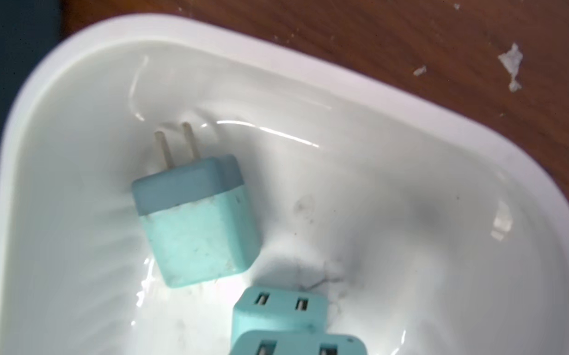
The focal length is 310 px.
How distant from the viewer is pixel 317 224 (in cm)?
14.4

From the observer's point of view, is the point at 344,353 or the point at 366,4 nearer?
the point at 344,353

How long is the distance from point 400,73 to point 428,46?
0.52 inches

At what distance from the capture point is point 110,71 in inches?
3.73

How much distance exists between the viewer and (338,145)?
5.50 inches

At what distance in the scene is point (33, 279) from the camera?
0.352ft

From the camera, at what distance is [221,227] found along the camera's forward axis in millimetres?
123

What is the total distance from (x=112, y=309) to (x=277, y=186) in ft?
0.341

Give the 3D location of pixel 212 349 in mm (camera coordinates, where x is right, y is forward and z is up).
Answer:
(-38, 157, -87)

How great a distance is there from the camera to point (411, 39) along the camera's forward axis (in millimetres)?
132

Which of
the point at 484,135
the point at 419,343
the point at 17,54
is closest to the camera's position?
the point at 484,135

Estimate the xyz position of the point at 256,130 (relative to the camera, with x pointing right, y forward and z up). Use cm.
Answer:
(-1.2, 14.3, 1.9)

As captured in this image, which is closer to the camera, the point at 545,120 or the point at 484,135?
the point at 484,135

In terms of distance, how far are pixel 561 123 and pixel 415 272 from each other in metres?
0.079

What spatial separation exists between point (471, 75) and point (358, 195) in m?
0.062

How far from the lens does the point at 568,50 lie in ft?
0.414

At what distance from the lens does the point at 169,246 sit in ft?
0.415
